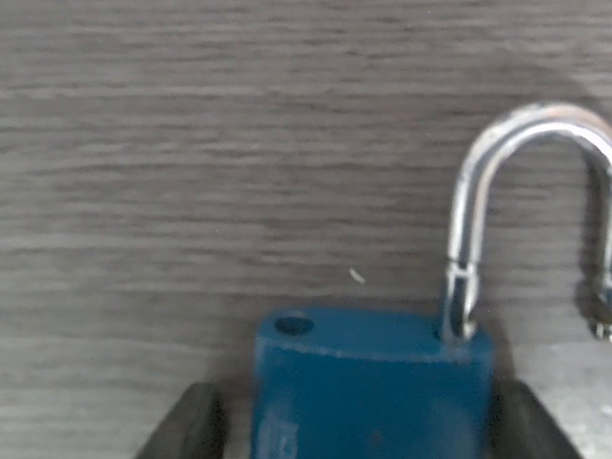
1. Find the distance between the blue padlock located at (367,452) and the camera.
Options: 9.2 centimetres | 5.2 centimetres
9.2 centimetres
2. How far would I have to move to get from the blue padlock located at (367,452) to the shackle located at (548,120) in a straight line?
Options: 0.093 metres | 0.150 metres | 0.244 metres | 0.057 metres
0.057 metres
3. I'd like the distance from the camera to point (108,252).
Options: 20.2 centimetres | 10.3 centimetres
10.3 centimetres
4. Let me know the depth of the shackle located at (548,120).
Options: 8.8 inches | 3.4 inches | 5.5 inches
3.4 inches
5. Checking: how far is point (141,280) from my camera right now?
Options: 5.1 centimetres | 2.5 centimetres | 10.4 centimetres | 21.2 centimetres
10.4 centimetres
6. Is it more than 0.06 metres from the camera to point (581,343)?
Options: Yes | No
Yes
